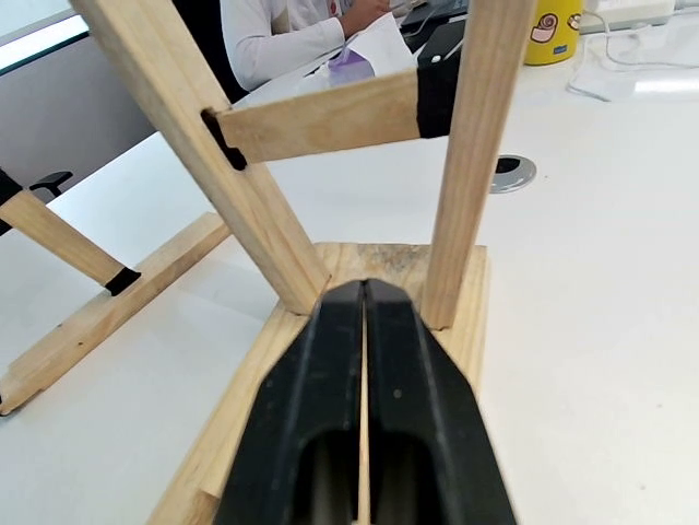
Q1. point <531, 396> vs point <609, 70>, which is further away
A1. point <609, 70>

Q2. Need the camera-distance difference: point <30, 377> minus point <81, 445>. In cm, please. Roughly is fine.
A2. 4

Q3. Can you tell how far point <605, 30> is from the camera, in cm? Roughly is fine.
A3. 46

